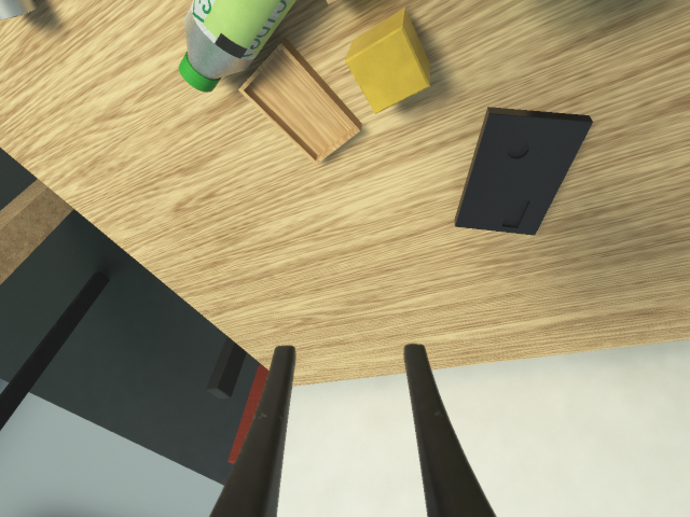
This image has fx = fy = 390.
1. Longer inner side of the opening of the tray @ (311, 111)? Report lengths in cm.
8.7 centimetres
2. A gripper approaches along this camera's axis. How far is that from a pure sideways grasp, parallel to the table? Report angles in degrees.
43°
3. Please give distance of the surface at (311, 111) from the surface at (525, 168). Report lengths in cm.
19.9 centimetres
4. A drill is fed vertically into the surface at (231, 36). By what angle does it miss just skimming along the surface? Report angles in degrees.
74°
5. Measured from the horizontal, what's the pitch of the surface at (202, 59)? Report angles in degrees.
29°
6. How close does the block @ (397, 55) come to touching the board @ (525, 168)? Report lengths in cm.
6.2 centimetres
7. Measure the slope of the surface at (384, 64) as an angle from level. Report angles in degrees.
0°
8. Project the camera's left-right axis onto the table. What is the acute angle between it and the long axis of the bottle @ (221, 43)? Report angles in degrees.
48°
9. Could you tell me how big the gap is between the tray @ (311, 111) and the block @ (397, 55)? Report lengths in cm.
3.1 centimetres
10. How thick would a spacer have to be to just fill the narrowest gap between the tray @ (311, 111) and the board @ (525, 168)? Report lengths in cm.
10.5 centimetres
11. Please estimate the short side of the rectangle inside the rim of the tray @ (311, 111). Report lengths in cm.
5.1 centimetres
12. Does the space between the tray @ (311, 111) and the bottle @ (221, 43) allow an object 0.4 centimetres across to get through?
yes
